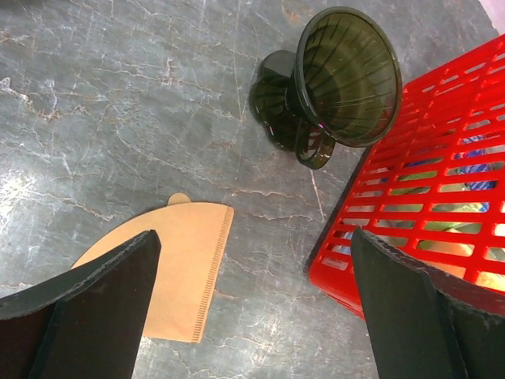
Is it a move to the right to line the TCP up with the red basket at pixel x=495, y=127?
yes
Tell me the along-axis distance from the gripper's tips to the red basket at pixel x=495, y=127. No need to be exact.
That'd be 11 cm.
